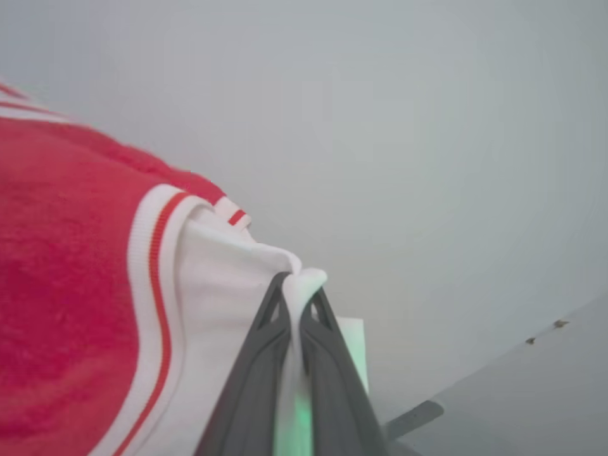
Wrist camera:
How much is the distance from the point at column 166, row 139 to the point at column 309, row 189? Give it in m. From the point at column 166, row 139 to the point at column 309, row 189 it is 0.123 m.
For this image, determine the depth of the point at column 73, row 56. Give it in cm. From the viewpoint of this photo, the point at column 73, row 56 is 26.3 cm away.
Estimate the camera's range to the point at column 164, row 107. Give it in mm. The point at column 164, row 107 appears at a camera distance of 241 mm.
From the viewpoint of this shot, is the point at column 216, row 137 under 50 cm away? yes
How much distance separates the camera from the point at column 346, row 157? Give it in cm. The distance from the camera to the point at column 346, row 157 is 22.6 cm.
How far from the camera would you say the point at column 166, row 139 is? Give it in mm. The point at column 166, row 139 appears at a camera distance of 248 mm.
